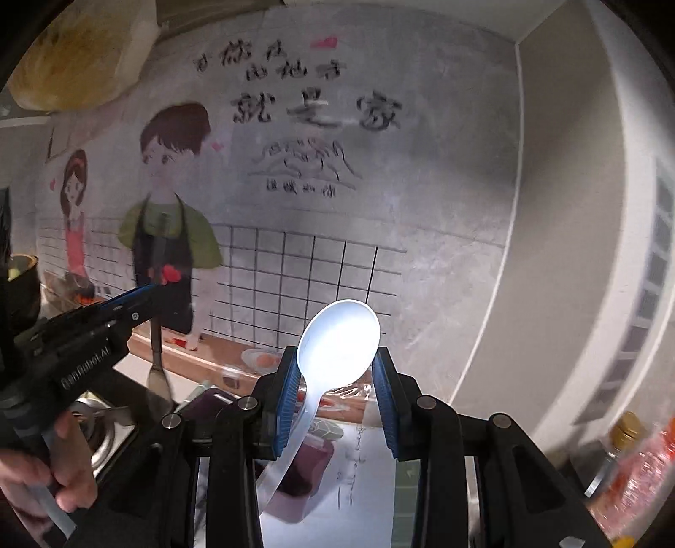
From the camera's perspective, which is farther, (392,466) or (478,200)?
(392,466)

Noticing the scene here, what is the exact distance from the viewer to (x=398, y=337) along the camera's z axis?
1.209 ft

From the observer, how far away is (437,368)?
14.90 inches

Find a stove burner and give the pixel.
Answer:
[95, 426]

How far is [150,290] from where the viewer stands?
0.16m

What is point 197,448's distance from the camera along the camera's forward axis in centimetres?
6.1

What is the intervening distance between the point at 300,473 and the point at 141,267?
1.438 ft

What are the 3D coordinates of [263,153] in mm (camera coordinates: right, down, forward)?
(-98, -178, 306)

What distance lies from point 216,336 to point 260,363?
92 millimetres

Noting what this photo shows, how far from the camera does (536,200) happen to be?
23.2 cm

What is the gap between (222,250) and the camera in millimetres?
358

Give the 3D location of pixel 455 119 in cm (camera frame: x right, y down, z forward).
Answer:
(15.5, -21.7, 26.0)

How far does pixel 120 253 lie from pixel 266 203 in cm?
35.6

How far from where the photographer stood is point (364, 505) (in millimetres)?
261

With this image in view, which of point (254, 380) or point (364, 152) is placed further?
point (254, 380)

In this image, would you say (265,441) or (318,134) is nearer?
(265,441)

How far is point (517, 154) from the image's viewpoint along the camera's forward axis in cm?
25.9

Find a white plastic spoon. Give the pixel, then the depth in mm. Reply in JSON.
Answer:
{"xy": [338, 341], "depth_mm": 138}

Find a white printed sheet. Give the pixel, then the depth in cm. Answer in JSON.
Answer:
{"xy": [363, 484], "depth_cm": 29.6}
